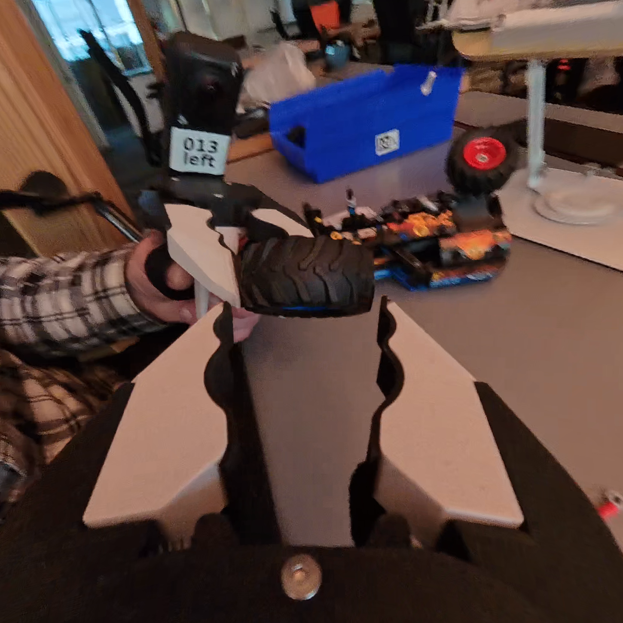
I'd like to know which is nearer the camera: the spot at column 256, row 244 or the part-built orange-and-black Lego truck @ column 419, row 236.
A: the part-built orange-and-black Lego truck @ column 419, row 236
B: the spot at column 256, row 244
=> B
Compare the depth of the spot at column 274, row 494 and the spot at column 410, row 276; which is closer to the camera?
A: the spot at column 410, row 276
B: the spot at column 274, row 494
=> B
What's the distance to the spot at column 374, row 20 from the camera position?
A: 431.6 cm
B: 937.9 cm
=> A
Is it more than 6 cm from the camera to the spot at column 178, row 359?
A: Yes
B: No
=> A
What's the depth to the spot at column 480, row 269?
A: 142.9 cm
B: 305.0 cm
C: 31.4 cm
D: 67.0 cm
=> C
